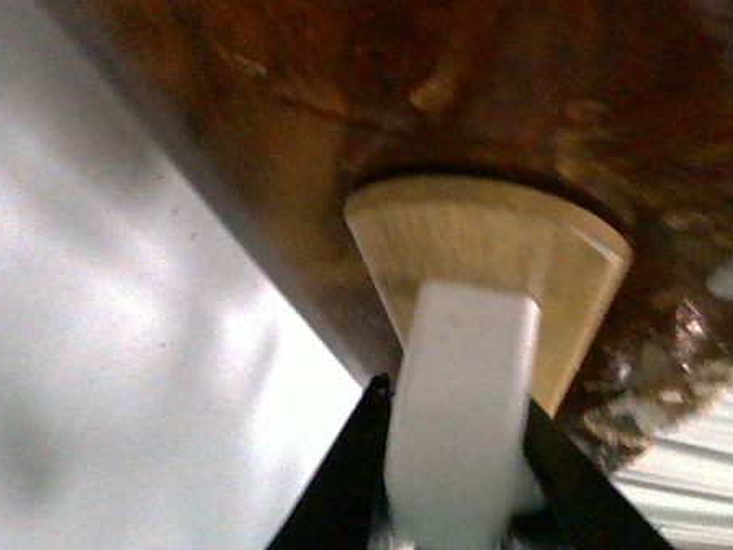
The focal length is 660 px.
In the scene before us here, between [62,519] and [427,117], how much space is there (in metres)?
0.25

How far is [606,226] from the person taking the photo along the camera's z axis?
0.07 metres

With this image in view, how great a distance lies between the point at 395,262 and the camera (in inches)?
2.95

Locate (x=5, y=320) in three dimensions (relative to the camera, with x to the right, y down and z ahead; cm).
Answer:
(-11.4, 1.4, 20.7)

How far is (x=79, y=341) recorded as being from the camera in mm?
240

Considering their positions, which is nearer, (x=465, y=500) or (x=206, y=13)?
(x=206, y=13)

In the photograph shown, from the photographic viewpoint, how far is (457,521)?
0.07 m

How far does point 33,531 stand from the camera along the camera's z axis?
0.770 feet

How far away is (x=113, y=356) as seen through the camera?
0.26 m

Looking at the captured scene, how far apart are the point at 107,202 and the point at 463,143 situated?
0.21 m

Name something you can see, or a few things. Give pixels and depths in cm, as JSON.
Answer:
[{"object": "white handle", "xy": [460, 416], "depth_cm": 7.4}, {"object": "plate", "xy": [491, 252], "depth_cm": 7.0}]

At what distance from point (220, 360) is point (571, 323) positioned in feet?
0.93

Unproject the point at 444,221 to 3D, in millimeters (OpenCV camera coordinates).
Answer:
(8, -6, 68)

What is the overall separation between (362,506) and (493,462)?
0.01 metres

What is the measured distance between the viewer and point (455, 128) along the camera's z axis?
61 millimetres

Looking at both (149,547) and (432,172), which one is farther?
(149,547)

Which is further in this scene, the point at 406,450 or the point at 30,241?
the point at 30,241

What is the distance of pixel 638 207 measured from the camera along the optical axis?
6.3 centimetres
